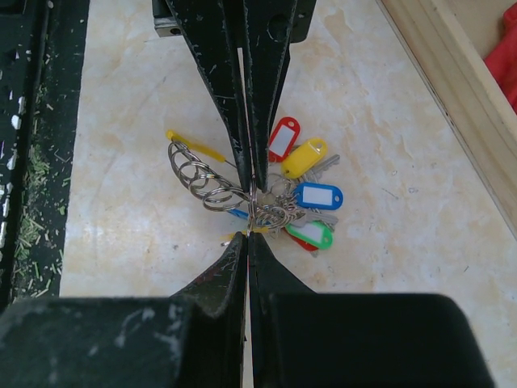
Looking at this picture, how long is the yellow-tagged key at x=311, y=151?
4.7 centimeters

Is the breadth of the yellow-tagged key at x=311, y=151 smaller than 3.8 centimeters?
Yes

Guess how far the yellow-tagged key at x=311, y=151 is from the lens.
27.4 centimeters

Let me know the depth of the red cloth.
32.8 centimeters

